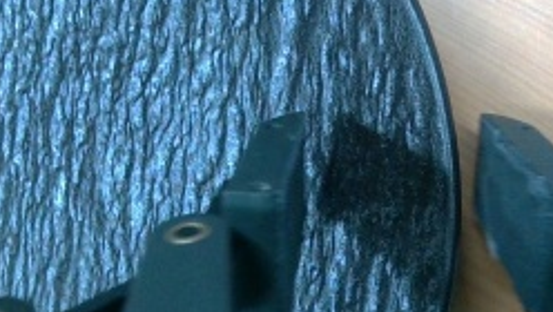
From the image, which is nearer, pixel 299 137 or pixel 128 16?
pixel 299 137

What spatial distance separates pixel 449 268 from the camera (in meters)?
0.089

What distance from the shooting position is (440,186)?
0.293ft

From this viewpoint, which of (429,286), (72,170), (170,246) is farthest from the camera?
(72,170)

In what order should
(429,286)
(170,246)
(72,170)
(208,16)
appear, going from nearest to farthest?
1. (170,246)
2. (429,286)
3. (208,16)
4. (72,170)

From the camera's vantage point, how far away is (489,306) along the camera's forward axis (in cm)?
10.8

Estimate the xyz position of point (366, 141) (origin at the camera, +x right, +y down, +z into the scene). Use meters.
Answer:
(0.018, -0.003, 0.096)

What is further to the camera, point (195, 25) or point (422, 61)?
point (195, 25)

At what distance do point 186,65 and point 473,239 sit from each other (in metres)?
0.079

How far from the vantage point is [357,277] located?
9.7cm

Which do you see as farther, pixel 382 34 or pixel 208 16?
pixel 208 16

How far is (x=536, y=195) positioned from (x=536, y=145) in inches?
0.55

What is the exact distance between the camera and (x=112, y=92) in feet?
0.451

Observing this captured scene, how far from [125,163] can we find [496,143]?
96 mm

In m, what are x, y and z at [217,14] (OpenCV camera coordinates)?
(-0.014, -0.034, 0.117)

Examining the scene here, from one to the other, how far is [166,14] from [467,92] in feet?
0.254

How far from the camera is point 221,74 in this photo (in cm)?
11.7

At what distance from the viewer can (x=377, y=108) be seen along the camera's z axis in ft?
0.312

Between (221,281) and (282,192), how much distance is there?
0.016 m

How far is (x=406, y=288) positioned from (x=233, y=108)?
56 mm

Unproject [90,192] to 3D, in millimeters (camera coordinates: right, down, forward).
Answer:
(-50, 10, 144)

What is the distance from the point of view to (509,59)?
0.105 m

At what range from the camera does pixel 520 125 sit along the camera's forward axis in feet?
0.305
